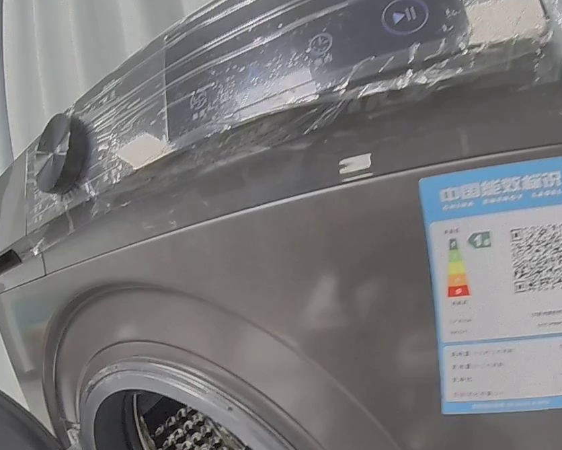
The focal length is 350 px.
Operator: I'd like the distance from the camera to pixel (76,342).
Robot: 283 mm.
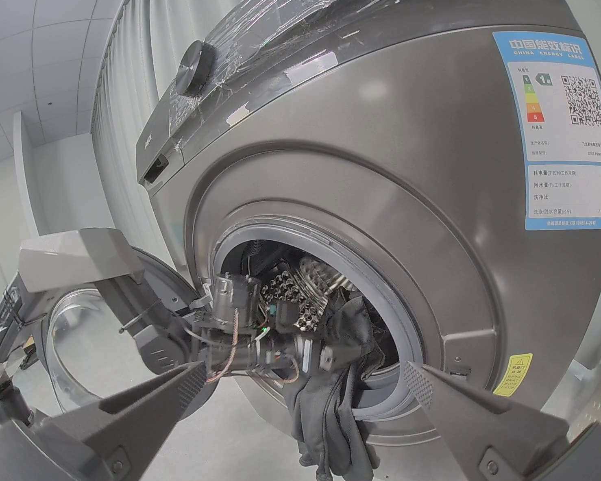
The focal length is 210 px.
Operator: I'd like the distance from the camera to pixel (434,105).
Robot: 92 mm.
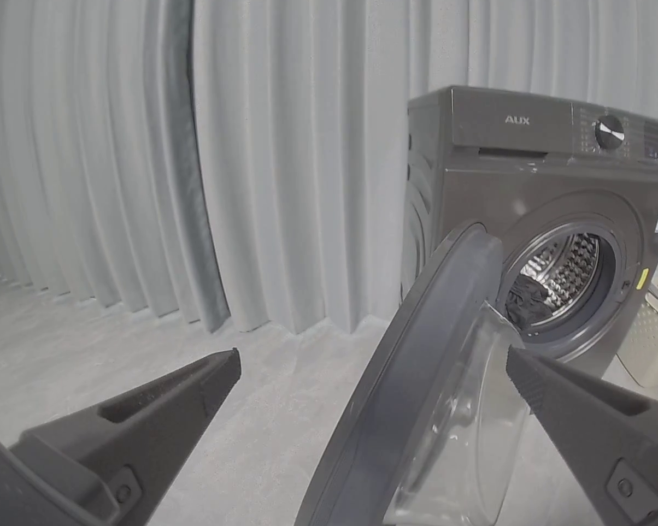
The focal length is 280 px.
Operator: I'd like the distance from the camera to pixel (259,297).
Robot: 1108 mm.
